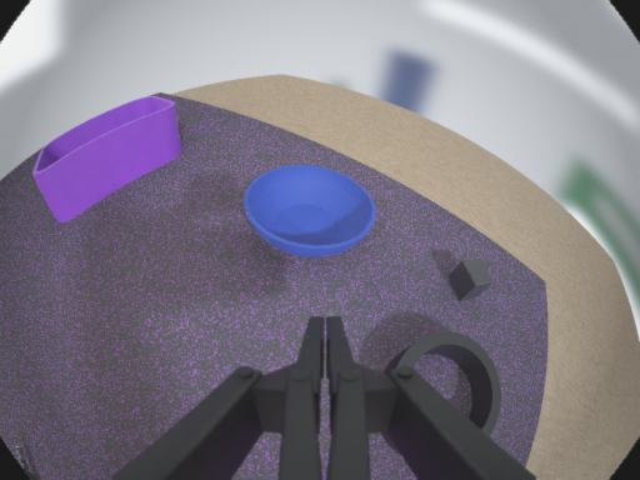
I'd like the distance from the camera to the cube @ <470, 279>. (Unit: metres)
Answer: 0.178 m
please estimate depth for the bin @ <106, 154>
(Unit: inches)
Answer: 7.5 in
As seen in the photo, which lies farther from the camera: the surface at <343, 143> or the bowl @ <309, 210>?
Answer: the surface at <343, 143>
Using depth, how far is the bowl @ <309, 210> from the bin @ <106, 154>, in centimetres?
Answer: 27.2 cm
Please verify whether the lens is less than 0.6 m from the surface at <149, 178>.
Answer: yes
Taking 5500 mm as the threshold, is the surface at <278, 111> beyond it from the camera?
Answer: no
